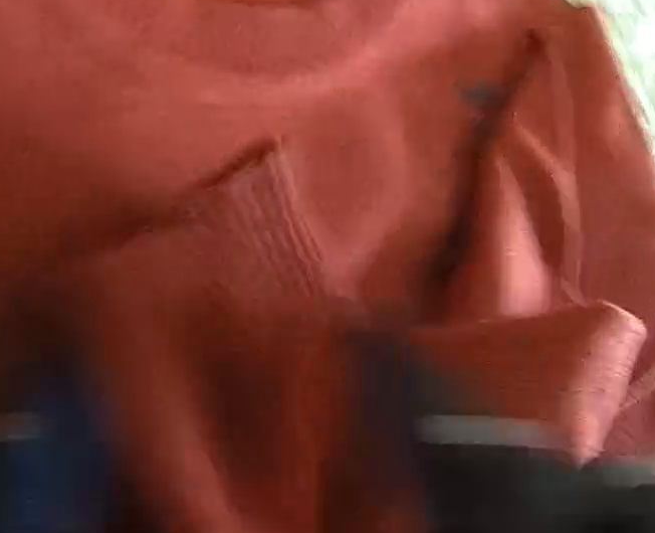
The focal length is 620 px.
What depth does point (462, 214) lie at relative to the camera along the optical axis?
0.245m

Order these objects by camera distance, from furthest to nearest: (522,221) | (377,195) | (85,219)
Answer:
(522,221), (377,195), (85,219)

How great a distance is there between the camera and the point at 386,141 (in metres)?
0.219

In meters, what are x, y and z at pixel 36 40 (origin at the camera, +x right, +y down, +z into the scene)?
(-0.070, -0.054, 0.132)

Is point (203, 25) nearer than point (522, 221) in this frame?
Yes

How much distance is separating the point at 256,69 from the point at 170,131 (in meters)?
0.040

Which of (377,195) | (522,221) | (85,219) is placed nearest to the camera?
(85,219)

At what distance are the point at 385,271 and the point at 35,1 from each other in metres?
0.139

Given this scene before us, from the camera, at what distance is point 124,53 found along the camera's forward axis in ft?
0.488

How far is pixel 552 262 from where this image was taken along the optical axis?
0.884 ft

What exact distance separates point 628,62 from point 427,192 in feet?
1.008

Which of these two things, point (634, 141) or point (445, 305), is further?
point (634, 141)

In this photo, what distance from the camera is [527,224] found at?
0.262m

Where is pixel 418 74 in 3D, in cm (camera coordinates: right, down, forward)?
(3.7, -7.5, 23.8)

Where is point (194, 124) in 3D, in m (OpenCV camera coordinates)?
(-0.036, -0.038, 0.163)

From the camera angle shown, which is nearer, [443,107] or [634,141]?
[443,107]

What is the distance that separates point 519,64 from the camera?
29.1cm

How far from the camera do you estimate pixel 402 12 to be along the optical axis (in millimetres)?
234

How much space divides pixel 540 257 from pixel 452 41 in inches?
4.02

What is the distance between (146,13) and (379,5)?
0.106 metres

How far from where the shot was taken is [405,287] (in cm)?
21.8

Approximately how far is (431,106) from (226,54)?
0.098 metres

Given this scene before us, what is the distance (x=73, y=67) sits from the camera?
13.9 centimetres
